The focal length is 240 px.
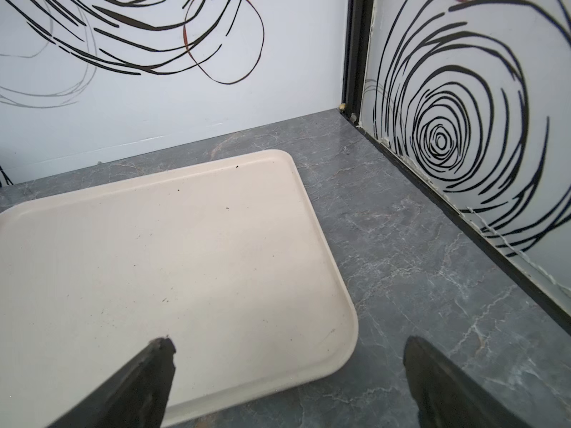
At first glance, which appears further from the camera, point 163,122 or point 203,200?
point 163,122

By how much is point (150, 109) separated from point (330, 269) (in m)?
0.390

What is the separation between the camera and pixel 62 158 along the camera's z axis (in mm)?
415

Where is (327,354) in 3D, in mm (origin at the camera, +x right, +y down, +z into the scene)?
(30, 94, 170)

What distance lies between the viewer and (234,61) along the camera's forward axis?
1.288 ft

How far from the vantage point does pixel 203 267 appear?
0.232 m

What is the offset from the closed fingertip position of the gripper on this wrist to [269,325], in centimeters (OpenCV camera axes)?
(-1.3, 3.2, 9.4)

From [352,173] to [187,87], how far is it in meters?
0.304

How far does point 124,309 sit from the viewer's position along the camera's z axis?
0.696 ft

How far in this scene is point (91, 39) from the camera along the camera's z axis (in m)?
0.336

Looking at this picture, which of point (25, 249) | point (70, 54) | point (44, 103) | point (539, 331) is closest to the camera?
point (539, 331)

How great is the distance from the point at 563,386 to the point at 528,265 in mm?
132

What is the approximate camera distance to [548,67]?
189 mm

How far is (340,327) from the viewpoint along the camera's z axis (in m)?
0.181

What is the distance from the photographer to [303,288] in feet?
0.676

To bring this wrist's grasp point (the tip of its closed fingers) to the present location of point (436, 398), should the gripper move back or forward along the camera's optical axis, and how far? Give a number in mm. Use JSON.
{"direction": "back", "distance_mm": 19}

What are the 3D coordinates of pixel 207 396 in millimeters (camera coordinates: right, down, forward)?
(-52, 115, 162)

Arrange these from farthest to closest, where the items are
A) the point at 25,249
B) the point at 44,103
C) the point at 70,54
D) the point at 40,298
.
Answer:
the point at 44,103, the point at 70,54, the point at 25,249, the point at 40,298

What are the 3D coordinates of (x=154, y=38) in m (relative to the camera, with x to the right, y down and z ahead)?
(-0.191, -0.241, 0.351)

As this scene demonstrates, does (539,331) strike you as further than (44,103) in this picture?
No

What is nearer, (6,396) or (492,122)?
(6,396)

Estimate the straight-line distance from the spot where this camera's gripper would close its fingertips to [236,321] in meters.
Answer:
0.111

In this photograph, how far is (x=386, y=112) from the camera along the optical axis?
0.405 m

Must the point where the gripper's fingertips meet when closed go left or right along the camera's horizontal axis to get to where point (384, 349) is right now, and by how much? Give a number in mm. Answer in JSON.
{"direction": "right", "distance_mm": 71}

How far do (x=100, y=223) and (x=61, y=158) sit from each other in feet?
0.750

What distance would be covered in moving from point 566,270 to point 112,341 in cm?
39.5

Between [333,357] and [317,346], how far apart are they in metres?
0.013
